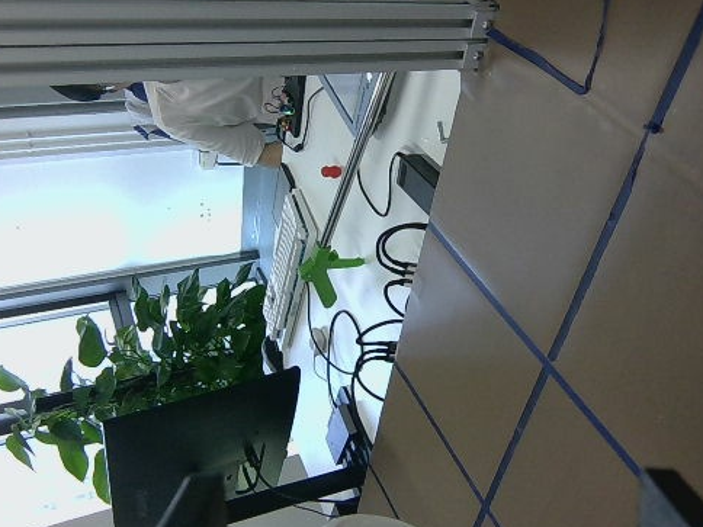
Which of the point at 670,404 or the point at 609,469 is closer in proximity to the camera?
the point at 670,404

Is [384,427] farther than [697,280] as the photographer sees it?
Yes

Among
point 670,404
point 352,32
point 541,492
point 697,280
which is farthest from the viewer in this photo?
point 541,492

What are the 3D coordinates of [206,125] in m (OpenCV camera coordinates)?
(-0.366, -0.350, 1.717)

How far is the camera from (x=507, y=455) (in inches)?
28.65

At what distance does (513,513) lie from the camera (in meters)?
0.737

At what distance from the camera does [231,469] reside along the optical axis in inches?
49.04

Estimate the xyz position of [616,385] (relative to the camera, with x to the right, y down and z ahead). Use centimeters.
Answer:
(22.1, 10.2, 56.0)

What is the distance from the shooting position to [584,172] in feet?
1.811

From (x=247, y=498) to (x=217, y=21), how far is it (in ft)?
3.128

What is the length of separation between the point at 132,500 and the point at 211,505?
3.780 feet

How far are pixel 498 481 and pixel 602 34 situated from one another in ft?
1.592

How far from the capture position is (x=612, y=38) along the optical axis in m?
0.503

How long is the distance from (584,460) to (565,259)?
186mm

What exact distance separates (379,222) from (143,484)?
590mm

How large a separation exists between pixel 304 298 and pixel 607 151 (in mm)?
1008

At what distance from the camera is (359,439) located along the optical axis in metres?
1.250

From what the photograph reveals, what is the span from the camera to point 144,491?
1169 millimetres

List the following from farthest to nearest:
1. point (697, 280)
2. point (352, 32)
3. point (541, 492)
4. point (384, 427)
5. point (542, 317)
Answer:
1. point (384, 427)
2. point (541, 492)
3. point (542, 317)
4. point (352, 32)
5. point (697, 280)

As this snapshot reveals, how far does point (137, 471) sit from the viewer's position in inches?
44.13

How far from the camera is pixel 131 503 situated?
1178mm

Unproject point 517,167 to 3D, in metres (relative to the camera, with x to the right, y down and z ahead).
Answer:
(0.157, -0.091, 0.631)

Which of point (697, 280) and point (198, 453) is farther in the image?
point (198, 453)
